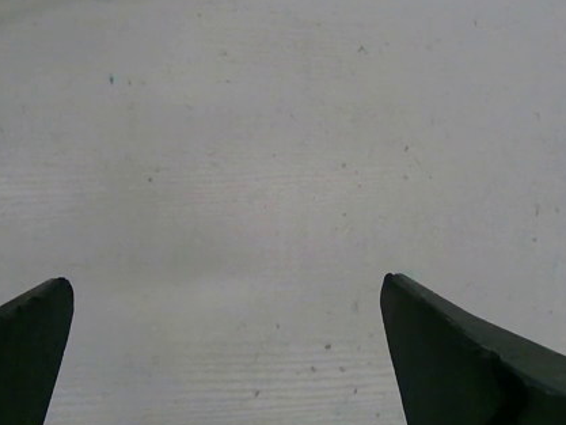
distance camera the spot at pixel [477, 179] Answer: 35.2 cm.
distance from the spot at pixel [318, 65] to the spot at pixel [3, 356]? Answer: 27.1 cm.
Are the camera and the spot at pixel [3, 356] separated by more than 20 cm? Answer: No.
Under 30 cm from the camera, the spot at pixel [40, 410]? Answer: Yes.
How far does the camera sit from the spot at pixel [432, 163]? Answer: 34.6 cm.
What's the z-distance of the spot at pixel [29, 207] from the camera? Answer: 28.8 cm.
